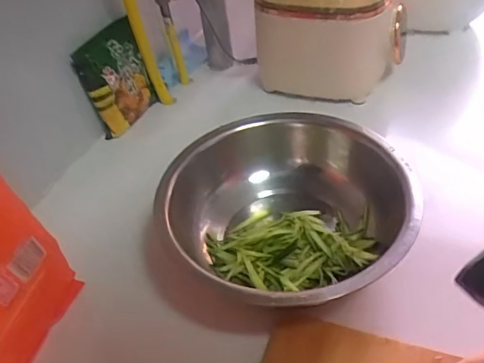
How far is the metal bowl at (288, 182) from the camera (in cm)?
55.0
